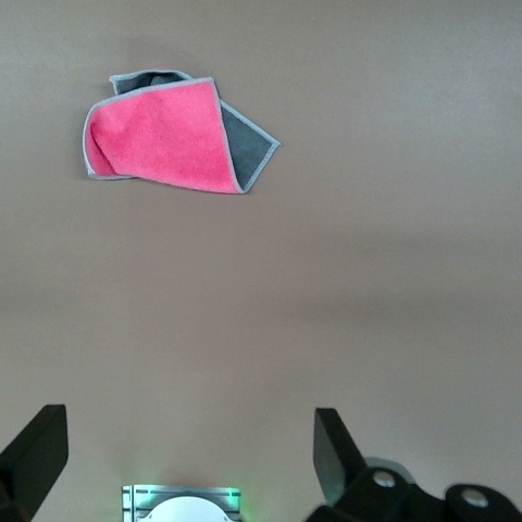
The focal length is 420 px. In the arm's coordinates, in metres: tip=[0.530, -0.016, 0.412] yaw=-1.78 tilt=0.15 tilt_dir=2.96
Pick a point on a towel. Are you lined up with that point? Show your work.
Towel: at (168, 131)
Going straight down, the gripper lands at: (209, 224)
Offset right in the picture: about -0.049 m
Offset up in the picture: about 0.120 m
Picture right, in the arm's axes = (cos(yaw), sin(yaw)) = (cos(-1.78), sin(-1.78)) = (-0.208, -0.978)
Picture up, in the arm's axes = (-sin(yaw), cos(yaw)) = (0.978, -0.208)
Move = offset right * picture right + offset up * picture up = -0.049 * (-0.208, -0.978) + 0.120 * (0.978, -0.208) = (0.128, 0.023) m
Goal = tip + move = (0.530, -0.016) + (0.128, 0.023) = (0.658, 0.007) m
Distance to move = sqrt(0.128^2 + 0.023^2) = 0.130 m
Lined up (within 0.02 m)? 0.130 >= 0.02, so no
